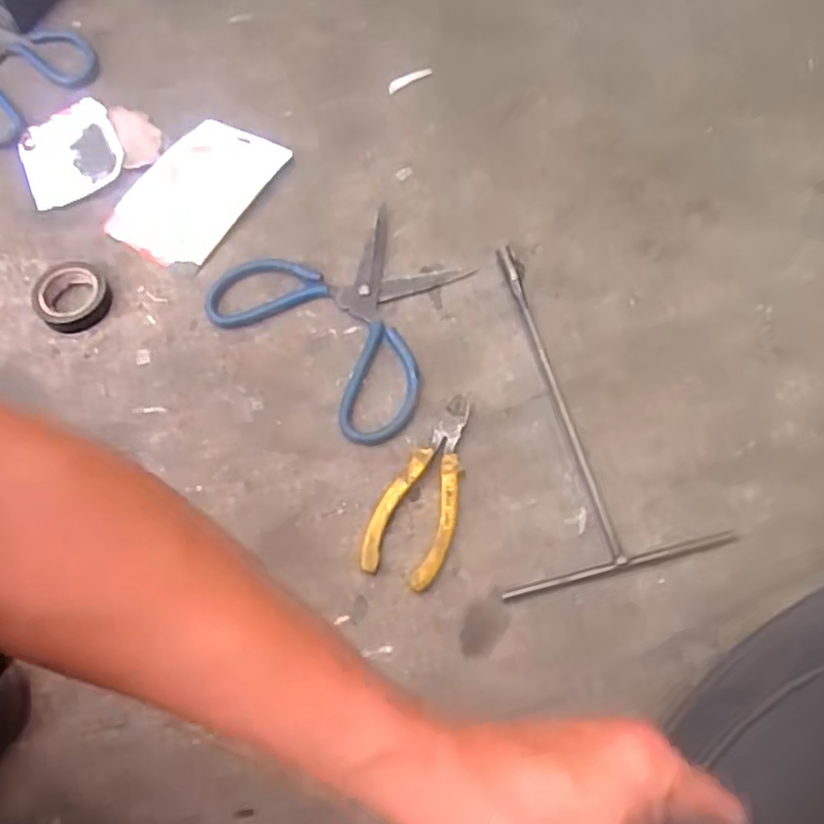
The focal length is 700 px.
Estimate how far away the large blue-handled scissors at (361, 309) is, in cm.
59.3
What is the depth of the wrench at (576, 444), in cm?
55.1
